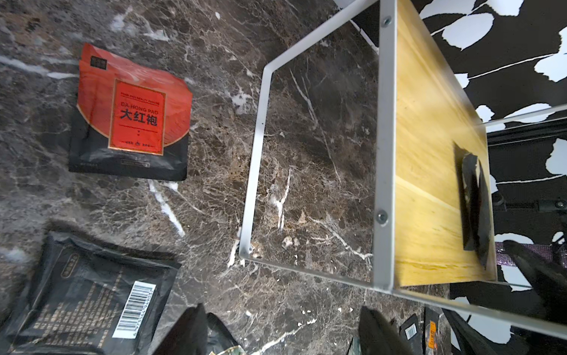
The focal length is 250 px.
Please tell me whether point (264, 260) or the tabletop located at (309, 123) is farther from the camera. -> The tabletop located at (309, 123) is deeper.
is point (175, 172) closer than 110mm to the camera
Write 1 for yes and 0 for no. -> 0
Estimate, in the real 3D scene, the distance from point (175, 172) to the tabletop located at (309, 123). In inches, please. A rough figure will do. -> About 8in.
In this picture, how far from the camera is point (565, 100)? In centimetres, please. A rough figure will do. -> Depth: 58cm.
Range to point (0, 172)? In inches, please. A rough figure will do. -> About 6in from the camera.
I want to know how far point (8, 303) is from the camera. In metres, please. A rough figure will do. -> Looks like 0.15m.
